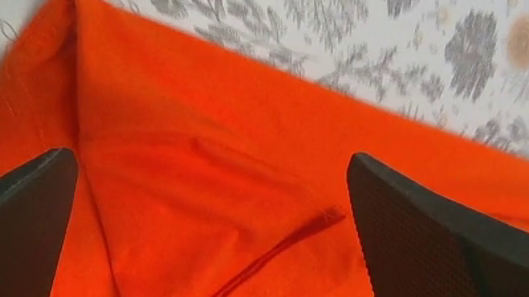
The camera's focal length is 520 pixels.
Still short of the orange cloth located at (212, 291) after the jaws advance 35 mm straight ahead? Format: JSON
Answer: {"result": false}
